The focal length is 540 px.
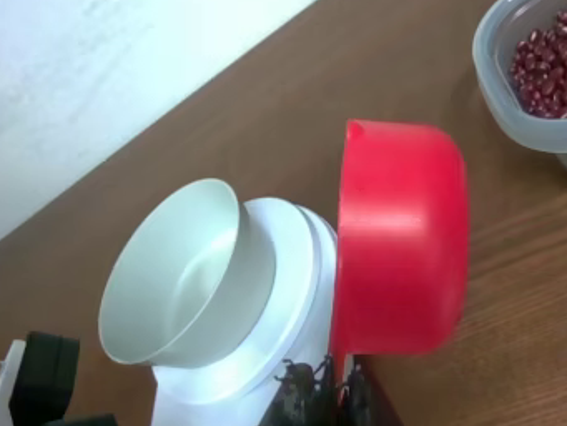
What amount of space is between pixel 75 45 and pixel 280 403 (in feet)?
2.140

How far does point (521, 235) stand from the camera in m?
0.276

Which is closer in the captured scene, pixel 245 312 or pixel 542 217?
pixel 542 217

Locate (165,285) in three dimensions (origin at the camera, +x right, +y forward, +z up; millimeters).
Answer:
(-80, 384, -50)

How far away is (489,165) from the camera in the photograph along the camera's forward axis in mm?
315

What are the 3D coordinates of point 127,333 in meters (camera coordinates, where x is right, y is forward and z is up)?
(-0.095, 0.347, -0.074)

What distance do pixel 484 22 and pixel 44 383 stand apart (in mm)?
271

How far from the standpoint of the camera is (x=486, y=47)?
25.8 cm

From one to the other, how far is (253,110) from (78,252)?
27.5cm

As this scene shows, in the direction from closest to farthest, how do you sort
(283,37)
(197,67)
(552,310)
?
1. (552,310)
2. (283,37)
3. (197,67)

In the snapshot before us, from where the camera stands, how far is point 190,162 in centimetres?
59.0

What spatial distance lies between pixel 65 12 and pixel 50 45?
0.050 metres

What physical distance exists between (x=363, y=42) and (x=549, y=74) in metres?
0.257

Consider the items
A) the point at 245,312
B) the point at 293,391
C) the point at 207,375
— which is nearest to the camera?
the point at 293,391

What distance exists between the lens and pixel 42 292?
66.5 cm

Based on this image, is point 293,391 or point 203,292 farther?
point 203,292

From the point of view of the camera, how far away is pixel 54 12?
61.2 centimetres

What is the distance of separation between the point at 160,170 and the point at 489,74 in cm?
44.5

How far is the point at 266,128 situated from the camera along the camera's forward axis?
51.7 cm

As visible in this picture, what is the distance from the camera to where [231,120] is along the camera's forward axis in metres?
0.575

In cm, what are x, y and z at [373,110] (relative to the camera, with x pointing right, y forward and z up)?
(7.2, 42.0, 8.1)

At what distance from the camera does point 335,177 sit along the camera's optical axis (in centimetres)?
40.9

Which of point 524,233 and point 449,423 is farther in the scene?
point 524,233
